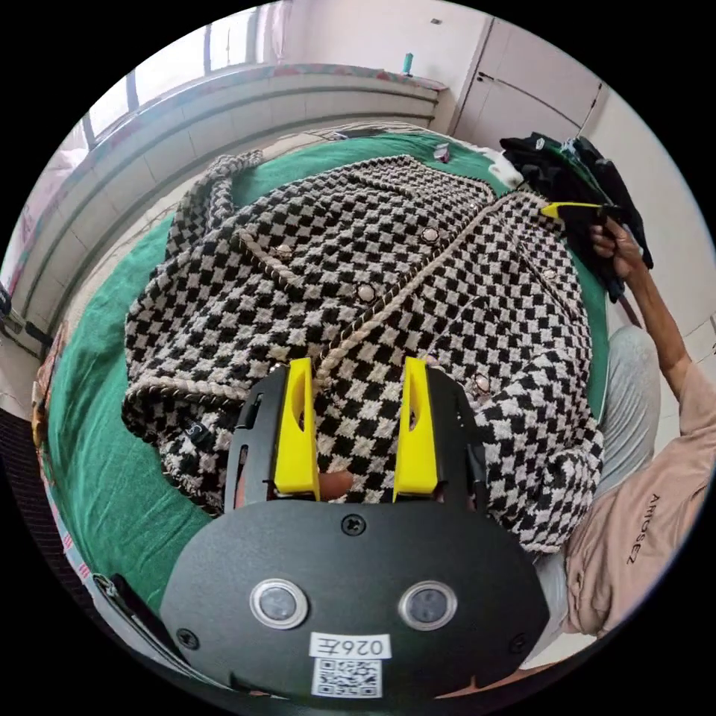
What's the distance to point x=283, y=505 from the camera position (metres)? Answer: 0.050 m.
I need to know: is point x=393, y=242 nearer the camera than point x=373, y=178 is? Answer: Yes.
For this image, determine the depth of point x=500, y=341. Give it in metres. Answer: 0.212 m.
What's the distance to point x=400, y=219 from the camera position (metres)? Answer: 0.234 m.
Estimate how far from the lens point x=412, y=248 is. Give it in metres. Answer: 0.228 m.
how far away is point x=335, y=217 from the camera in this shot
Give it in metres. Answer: 0.233 m.
